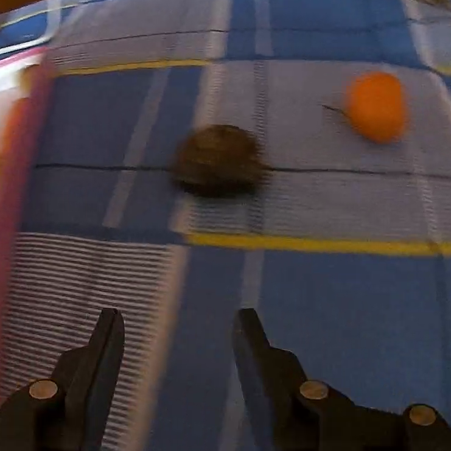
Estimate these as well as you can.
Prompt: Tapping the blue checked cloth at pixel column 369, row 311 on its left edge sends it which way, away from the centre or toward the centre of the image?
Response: Away from the centre.

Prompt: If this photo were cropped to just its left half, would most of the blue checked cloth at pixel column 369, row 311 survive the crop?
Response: No.

